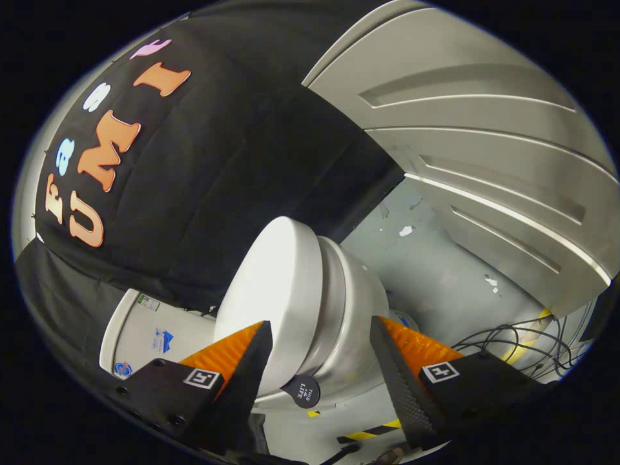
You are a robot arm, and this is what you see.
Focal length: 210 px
The image puts the spot at pixel (192, 197) at a depth of 78.6 centimeters.
As the crow flies, the spot at pixel (250, 121) to the spot at pixel (192, 197) is 42.1 centimeters.
The Euclidean distance from the spot at pixel (352, 92) to the spot at pixel (291, 216) measures 77.3 centimeters.
Relative to the camera, the spot at pixel (144, 186) sits at a depth of 69.5 centimeters.
The spot at pixel (352, 92) is at a depth of 17.3 centimeters.
The camera is separated from the spot at pixel (421, 265) by 43.5 centimeters.
Between the spot at pixel (378, 134) and the spot at pixel (250, 121), the more distant from the lens is the spot at pixel (250, 121).
